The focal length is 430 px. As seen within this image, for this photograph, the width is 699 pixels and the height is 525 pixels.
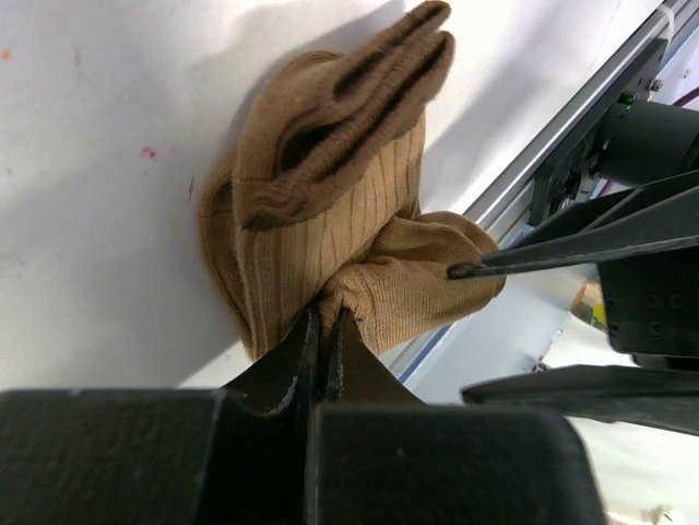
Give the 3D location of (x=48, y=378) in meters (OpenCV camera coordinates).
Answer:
(-0.073, 0.028, 0.103)

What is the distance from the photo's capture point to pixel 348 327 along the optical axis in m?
0.120

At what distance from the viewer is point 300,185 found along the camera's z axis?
0.102m

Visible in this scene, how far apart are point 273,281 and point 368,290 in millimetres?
36

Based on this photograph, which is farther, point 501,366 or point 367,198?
point 501,366

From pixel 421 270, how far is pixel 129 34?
0.356 ft

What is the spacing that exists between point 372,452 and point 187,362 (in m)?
0.116

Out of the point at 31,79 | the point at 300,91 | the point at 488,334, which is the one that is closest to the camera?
the point at 31,79

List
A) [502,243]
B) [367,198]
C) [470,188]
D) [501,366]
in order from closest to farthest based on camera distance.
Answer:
[367,198] → [470,188] → [502,243] → [501,366]

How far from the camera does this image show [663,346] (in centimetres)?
15.2

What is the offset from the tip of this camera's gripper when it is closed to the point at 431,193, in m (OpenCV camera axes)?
(0.045, -0.051, 0.049)

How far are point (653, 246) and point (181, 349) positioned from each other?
137 millimetres

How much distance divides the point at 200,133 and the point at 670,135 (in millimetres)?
326

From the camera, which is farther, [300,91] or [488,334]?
[488,334]

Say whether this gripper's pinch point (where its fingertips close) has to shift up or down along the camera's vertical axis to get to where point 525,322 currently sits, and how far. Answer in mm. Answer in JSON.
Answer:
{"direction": "down", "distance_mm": 48}

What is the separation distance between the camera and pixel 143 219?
4.02 inches

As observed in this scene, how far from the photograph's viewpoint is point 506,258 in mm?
125

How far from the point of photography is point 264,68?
10.7 centimetres

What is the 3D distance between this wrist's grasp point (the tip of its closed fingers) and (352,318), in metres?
0.020

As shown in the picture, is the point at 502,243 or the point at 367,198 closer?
the point at 367,198

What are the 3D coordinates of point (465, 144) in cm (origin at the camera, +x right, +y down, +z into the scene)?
(5.6, -5.7, 20.1)

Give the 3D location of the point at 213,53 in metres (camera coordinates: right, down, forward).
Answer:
(-0.031, -0.048, 0.096)

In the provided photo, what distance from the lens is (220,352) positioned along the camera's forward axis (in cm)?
14.3

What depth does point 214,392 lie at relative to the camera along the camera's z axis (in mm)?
36

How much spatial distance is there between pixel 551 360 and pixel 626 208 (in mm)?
657

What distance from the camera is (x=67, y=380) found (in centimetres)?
10.6

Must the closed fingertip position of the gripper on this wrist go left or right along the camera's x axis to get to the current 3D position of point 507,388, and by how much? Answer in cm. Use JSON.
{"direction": "right", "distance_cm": 5.4}
